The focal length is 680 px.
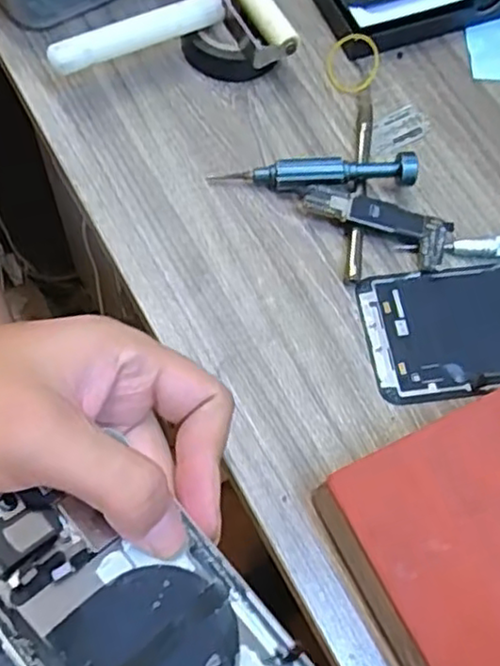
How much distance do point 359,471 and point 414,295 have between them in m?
0.113

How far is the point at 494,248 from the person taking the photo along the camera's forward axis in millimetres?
352

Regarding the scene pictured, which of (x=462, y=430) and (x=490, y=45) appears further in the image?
(x=490, y=45)

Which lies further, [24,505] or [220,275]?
[220,275]

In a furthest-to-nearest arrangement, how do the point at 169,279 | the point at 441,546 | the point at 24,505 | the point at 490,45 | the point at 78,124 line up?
the point at 490,45 → the point at 78,124 → the point at 169,279 → the point at 441,546 → the point at 24,505

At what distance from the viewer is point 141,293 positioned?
0.336 meters

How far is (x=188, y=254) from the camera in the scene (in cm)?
34.5

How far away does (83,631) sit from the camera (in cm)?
21.1

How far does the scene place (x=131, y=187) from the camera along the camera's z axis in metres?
0.358

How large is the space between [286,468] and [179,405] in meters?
0.078

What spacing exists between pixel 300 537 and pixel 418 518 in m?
0.055

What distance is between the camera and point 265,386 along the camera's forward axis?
1.051ft

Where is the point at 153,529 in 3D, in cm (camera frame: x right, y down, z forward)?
(-3.2, 6.6, 22.4)

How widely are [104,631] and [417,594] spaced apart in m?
0.117

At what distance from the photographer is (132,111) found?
1.237ft

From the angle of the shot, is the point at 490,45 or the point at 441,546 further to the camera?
the point at 490,45

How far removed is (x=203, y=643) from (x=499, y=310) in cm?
22.3

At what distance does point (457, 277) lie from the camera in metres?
0.350

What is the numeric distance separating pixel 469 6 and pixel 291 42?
0.119 metres

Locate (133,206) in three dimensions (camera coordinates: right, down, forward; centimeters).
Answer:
(-6.1, -6.5, 35.5)

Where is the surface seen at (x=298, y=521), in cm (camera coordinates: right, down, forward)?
(2.2, 8.4, 29.6)

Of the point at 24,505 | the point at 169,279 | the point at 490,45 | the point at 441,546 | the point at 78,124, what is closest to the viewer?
the point at 24,505

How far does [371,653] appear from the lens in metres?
0.276
